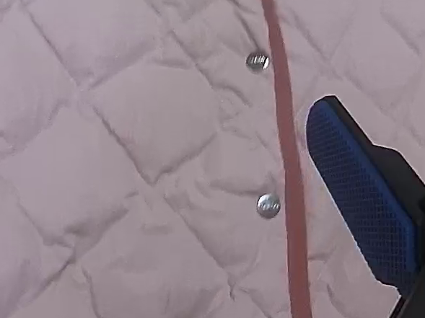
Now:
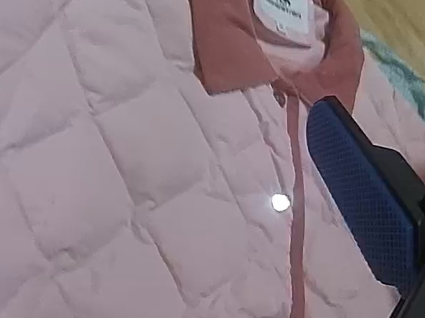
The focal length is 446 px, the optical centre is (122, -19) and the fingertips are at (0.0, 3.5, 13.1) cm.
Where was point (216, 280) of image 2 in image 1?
[180, 153]
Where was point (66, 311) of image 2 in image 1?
[6, 198]
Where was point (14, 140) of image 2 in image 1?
out of view
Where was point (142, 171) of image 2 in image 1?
[79, 49]
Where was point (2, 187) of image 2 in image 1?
out of view
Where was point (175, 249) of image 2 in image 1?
[127, 125]
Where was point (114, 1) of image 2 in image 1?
out of view
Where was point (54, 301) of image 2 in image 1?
out of view
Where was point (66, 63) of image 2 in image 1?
out of view
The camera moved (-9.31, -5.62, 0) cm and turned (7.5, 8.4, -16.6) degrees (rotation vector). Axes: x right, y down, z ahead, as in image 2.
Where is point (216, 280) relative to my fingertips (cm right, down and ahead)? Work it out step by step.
Match in image 1: (180, 153)
Lens distortion: too large to triangulate
Depth by eye ~ 22.6 cm
Right of the camera ~ 5.8 cm
Down from the camera ~ 18.5 cm
Offset = (right, down, depth) - fingertips = (5.8, 18.5, 22.6) - (0.0, 3.5, 13.1) = (5.8, 15.0, 9.5) cm
Between the fingers? no
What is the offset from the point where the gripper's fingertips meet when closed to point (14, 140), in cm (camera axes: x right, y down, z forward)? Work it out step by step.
Match in image 1: out of view, so can't triangulate
Depth by eye ~ 22.3 cm
Right of the camera ~ -5.8 cm
Down from the camera ~ 8.6 cm
Offset = (right, down, depth) - fingertips = (-5.8, 8.6, 22.3) - (0.0, 3.5, 13.1) = (-5.8, 5.1, 9.2) cm
Between the fingers? no
